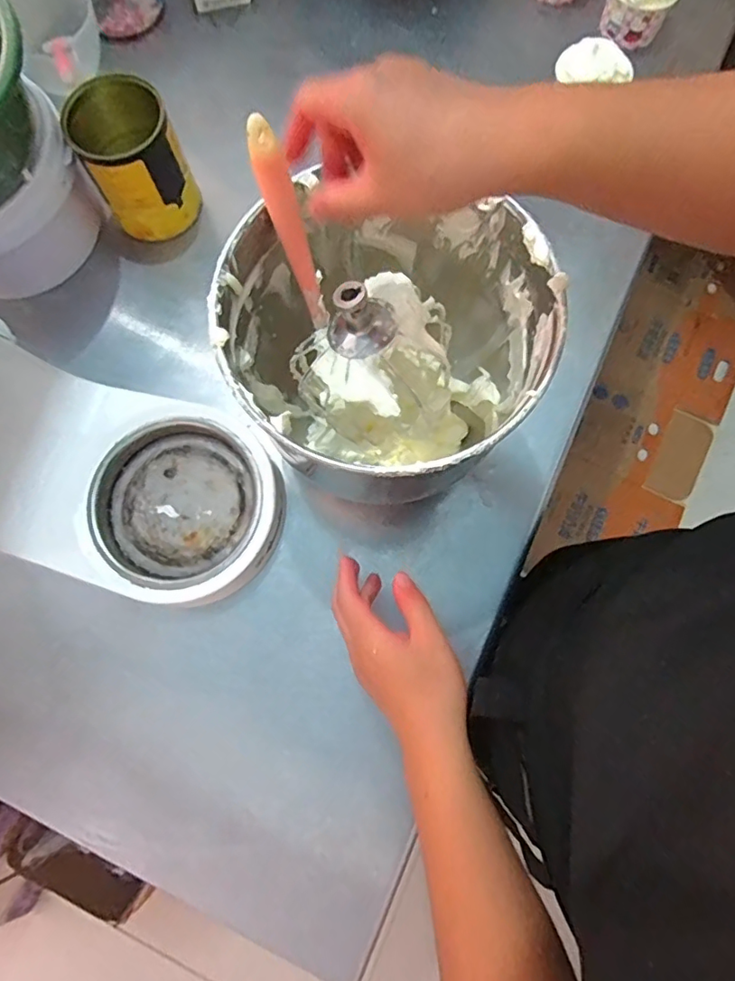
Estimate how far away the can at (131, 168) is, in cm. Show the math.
Opposite edges: (93, 77), (174, 239)
Physical span ≈ 18.7 cm
Span in pixels = sqrt((174 - 93)^2 + (239 - 77)^2) = 181 px
Focal length ≈ 540 px
Distance from the camera = focal length * physical span / span in pixels = 540 * 18.7 / 181 = 55.8 cm
